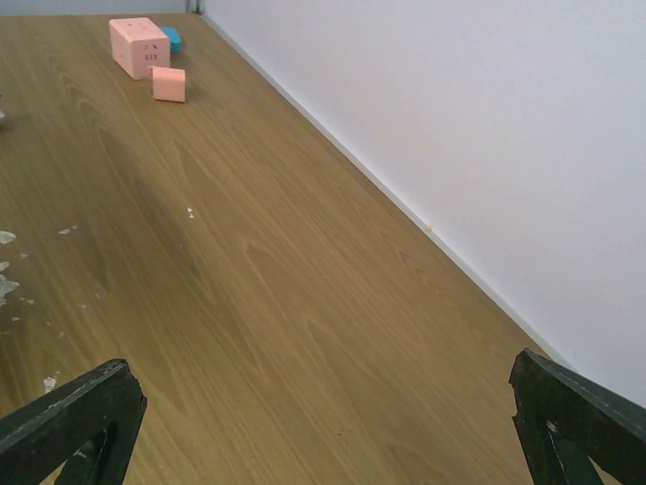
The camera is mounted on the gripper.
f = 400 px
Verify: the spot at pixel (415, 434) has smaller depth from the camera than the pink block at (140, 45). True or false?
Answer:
true
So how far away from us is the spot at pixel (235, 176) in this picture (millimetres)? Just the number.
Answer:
508
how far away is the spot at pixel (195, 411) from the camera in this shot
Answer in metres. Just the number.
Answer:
0.321
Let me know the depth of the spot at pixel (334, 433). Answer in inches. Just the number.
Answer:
13.4
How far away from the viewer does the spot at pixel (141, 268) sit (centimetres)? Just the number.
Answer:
38.9
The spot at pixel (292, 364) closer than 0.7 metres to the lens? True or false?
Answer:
true
